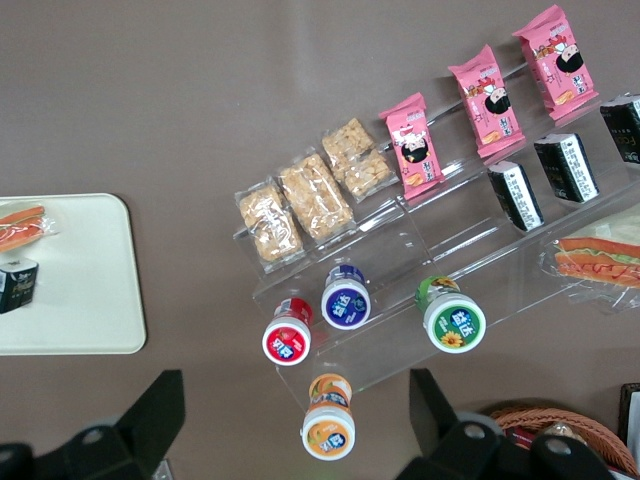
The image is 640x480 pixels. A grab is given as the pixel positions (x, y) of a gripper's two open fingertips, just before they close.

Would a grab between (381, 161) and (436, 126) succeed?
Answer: Yes

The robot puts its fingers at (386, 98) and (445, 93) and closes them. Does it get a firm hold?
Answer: No

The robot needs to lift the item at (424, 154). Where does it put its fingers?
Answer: [[386, 158], [434, 142]]

